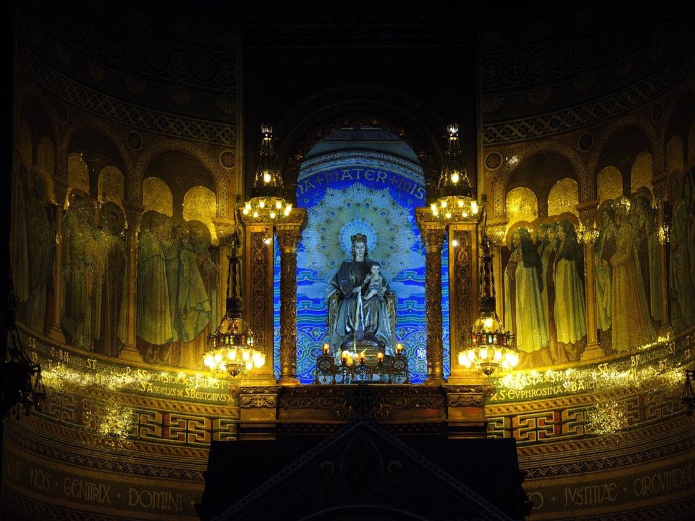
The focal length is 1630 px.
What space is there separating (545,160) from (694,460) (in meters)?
6.32

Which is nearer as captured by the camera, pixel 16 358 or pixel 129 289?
pixel 16 358

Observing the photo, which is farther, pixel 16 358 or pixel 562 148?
pixel 562 148

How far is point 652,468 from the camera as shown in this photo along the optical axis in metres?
25.7

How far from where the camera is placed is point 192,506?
1051 inches

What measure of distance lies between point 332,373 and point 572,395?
405 cm

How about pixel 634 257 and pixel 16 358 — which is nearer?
pixel 16 358

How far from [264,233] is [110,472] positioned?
5.01m

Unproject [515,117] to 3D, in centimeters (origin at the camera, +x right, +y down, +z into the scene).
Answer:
(297, -252, 2876)

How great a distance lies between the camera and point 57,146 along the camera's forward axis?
2656cm

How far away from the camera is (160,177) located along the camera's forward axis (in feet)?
92.9

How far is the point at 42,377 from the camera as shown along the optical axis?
2507 centimetres

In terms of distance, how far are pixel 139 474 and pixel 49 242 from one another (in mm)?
4014

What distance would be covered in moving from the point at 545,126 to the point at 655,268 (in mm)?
3541

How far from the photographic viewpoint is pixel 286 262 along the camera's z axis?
28.4 m

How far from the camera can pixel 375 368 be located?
27.6m

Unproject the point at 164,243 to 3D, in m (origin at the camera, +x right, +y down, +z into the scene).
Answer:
(-3.16, -0.30, 28.14)

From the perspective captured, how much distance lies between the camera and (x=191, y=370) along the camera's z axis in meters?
27.8

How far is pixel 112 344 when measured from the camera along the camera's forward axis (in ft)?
88.7

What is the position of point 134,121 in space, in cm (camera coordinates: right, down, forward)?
(-366, -239, 2808)

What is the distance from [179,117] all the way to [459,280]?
5.67m
